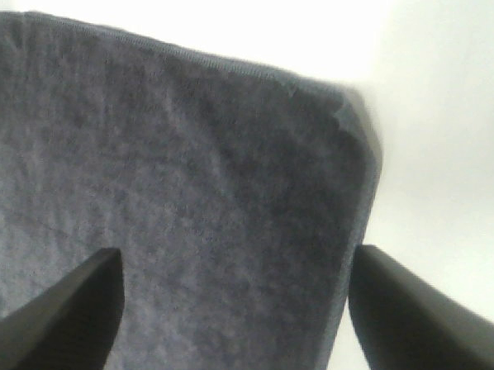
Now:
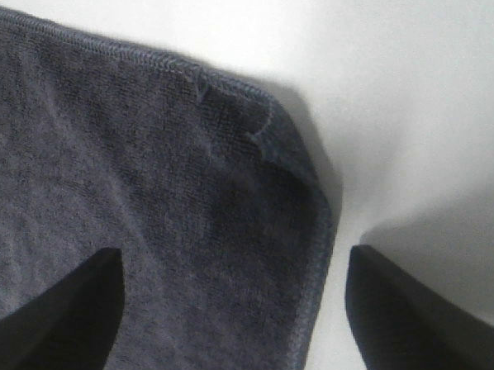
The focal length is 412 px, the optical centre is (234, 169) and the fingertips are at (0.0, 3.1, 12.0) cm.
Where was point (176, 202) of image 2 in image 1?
[263, 170]
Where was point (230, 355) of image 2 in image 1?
[295, 280]
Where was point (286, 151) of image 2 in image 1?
[353, 125]
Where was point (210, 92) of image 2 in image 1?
[297, 91]
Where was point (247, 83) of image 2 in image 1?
[325, 85]
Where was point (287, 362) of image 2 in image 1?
[340, 277]
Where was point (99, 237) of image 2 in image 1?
[194, 201]
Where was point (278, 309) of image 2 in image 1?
[335, 239]
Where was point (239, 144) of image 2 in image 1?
[316, 125]
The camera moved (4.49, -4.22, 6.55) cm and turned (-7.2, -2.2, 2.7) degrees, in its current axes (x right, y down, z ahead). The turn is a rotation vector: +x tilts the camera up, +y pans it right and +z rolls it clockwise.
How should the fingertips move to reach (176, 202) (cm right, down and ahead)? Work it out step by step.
Match in image 1: (263, 170)
Lens distortion: small
Corrected for the turn = (263, 170) rotated by (7.2, 2.2, -2.7) degrees = (278, 116)
Disparity in x = 278 - 176 = 102 px
Pixels from centre = 278 - 234 = 44 px
Depth = (focal length * move right - pixels from centre * move ahead) / disparity = (412 * 4.49 - 44 * 6.55) / 102 = (1849.88 - 288.2) / 102 = 1561.68 / 102 = 15.3 cm
Right of the camera = (x - centre x) * depth / focal length = (176 - 234) * 15.3 / 412 = -2.2 cm
Down from the camera = (y - centre y) * depth / focal length = (202 - 169) * 15.3 / 412 = 1.2 cm
From the fingertips = (right, down, depth) - fingertips = (-2.2, 1.2, 15.3) - (0.0, 3.1, 12.0) = (-2.2, -1.9, 3.3) cm
Between the fingers? no
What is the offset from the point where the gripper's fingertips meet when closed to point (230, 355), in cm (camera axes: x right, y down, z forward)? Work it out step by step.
Match in image 1: (295, 280)
Lens distortion: small
Corrected for the turn = (295, 280) rotated by (7.2, 2.2, -2.7) degrees = (313, 223)
Disparity in y = 223 - 355 = -132 px
Pixels from centre = 223 - 169 = 54 px
Depth = (focal length * move down - pixels from centre * move ahead) / disparity = (412 * (-4.22) - 54 * 6.55) / (-132) = (-1738.64 - 353.7) / (-132) = -2092.34 / (-132) = 15.9 cm
Right of the camera = (x - centre x) * depth / focal length = (230 - 234) * 15.9 / 412 = -0.2 cm
Down from the camera = (y - centre y) * depth / focal length = (355 - 169) * 15.9 / 412 = 7.2 cm
From the fingertips = (right, down, depth) - fingertips = (-0.2, 7.2, 15.9) - (0.0, 3.1, 12.0) = (-0.2, 4.1, 3.9) cm
Between the fingers? no
